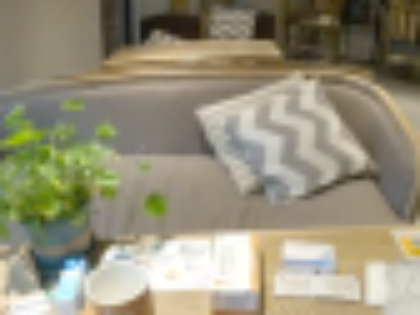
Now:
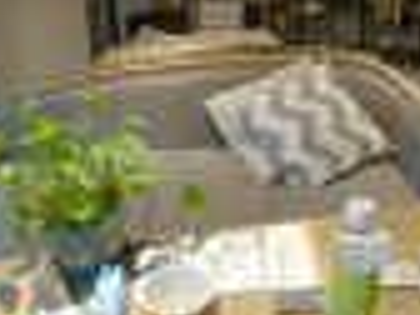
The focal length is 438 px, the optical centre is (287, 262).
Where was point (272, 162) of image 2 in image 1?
[253, 173]
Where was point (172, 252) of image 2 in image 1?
[135, 251]
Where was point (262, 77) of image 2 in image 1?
[251, 91]
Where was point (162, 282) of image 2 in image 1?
[106, 276]
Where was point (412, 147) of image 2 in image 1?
[391, 166]
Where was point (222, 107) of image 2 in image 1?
[212, 117]
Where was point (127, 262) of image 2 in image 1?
[91, 257]
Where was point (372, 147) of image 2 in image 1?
[352, 164]
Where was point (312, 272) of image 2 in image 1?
[248, 278]
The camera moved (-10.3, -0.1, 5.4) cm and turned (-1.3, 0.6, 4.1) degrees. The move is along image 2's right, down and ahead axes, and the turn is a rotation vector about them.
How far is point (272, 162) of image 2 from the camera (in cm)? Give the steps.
In image 1: (253, 173)
Lens distortion: small
Corrected for the turn = (253, 173) rotated by (1.3, -0.6, -4.1) degrees = (242, 165)
Shift in x = 242 - 272 = -30 px
Pixels from centre = 242 - 287 = -45 px
Depth = (focal length * move right - pixels from centre * move ahead) / shift = (438 * (-10.3) - (-45) * 5.4) / (-30) = (-4511.4 - (-243)) / (-30) = -4268.4 / (-30) = 142.3 cm
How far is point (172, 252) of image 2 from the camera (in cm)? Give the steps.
In image 1: (135, 251)
Lens distortion: too large to triangulate
Estimated depth: about 75.5 cm
